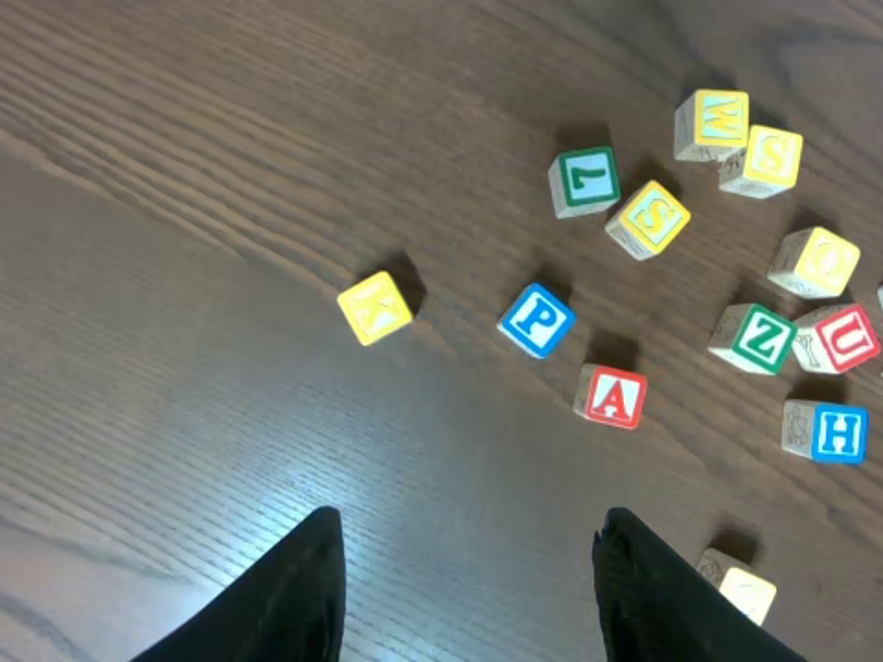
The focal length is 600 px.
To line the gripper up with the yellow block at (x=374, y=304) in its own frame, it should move 4.8 cm left and 5.5 cm down.
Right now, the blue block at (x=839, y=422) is 30.9 cm from the gripper tips.
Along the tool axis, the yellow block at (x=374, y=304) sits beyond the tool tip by 22.1 cm.
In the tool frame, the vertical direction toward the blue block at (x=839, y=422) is down.
